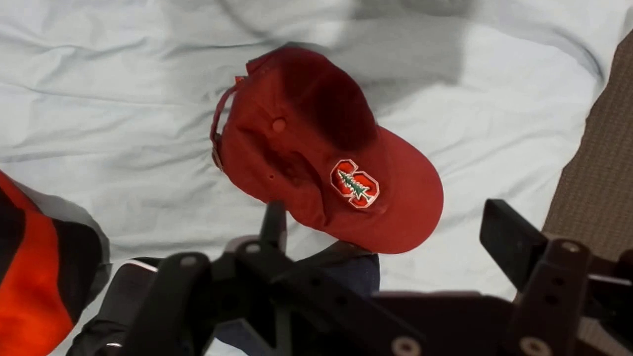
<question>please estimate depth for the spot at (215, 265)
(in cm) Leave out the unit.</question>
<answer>11</answer>
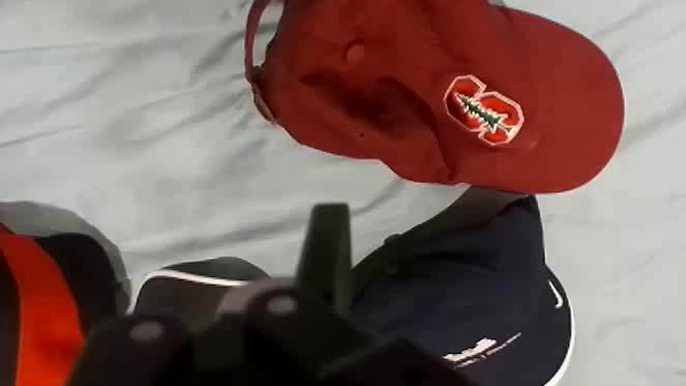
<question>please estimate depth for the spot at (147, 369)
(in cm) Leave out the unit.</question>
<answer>10</answer>
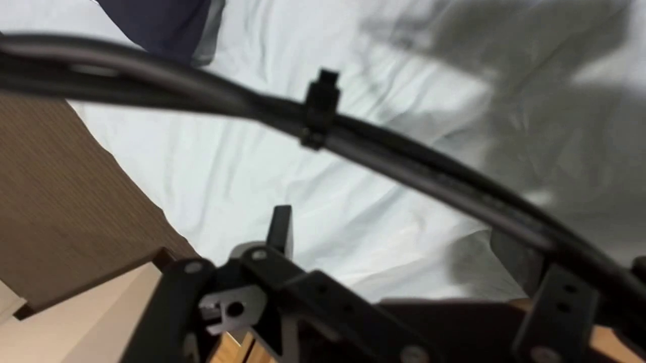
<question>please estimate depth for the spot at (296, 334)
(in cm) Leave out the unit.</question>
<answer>10</answer>
